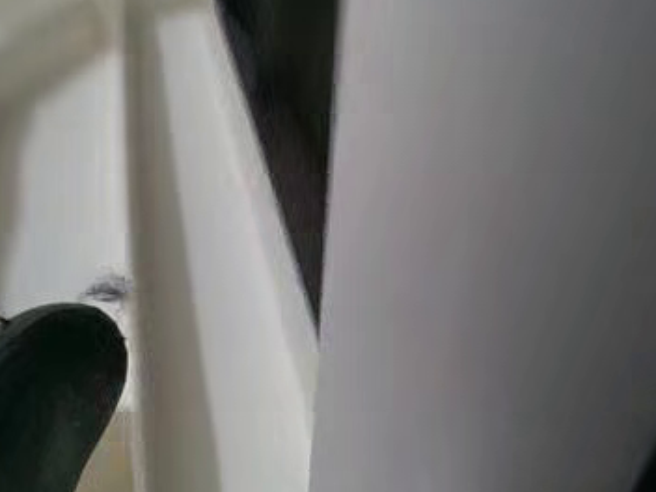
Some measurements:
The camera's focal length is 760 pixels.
What depth does the camera see the point at (472,187) at?
[A] 30 mm
[B] 59 mm
[B]
Is the point at (561,280) less than 24 mm away from where the picture was taken?
[A] Yes
[B] No
[B]
Report the depth value at the point at (438,30).
[A] 16 mm
[B] 30 mm
[C] 8 mm
[D] 58 mm
[D]
please estimate depth for the point at (651,291)
[A] 98 mm
[B] 62 mm
[B]
How far is the point at (472,187) located from the point at (651,291)?
[A] 17 mm
[B] 34 mm
[A]
How far is it from the point at (561,280) over to the point at (377,491)?
[A] 25 mm
[B] 14 mm
[A]
From the camera, how far is the point at (630,243)?
[A] 86 mm
[B] 60 mm
[B]
